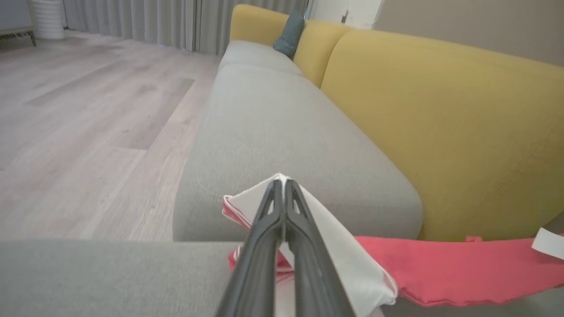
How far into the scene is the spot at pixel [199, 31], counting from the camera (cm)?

Its depth is about 287.5cm.

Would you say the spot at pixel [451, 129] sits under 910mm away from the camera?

Yes

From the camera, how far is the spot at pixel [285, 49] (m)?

The camera is 1.960m from the spot at pixel [285, 49].

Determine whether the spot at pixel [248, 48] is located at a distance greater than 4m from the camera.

No

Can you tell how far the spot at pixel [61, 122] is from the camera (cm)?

It's about 98.9cm away.

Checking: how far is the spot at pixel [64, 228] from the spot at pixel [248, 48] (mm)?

Around 1654mm, point to point.

